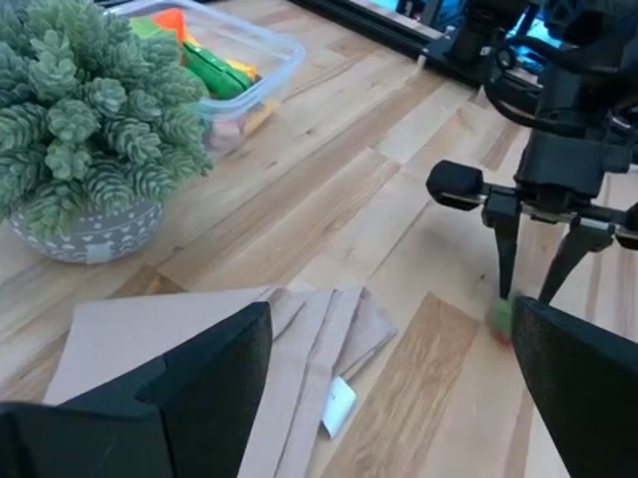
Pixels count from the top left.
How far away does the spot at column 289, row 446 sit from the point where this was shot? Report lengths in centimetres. 21.8 cm
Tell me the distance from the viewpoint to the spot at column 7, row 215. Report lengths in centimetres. 22.0 cm
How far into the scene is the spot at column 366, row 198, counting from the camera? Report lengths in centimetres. 40.3 cm
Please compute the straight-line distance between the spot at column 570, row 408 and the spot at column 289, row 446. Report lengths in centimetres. 17.1 cm
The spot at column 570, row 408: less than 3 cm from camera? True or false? False
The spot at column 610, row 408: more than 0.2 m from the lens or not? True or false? False
